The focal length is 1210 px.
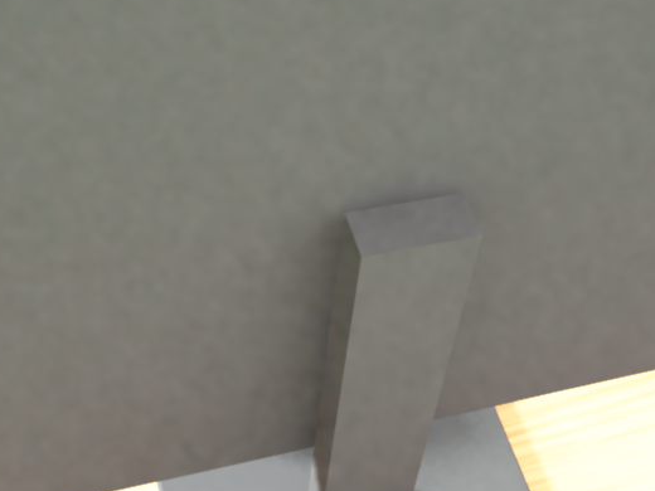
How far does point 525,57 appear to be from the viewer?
482 millimetres

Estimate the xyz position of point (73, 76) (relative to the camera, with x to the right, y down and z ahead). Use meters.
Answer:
(-0.088, -0.059, 0.426)

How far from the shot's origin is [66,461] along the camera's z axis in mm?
622

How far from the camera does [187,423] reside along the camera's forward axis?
627 mm

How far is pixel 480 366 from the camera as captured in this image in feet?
2.19

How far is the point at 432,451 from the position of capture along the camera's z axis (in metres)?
0.76

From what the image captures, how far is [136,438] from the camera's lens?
62.4cm

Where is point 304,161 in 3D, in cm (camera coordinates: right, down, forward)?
(-0.9, -3.4, 49.4)

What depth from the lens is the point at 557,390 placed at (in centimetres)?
71.7

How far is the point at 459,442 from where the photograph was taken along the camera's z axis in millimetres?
768

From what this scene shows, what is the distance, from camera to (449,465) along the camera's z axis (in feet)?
2.49
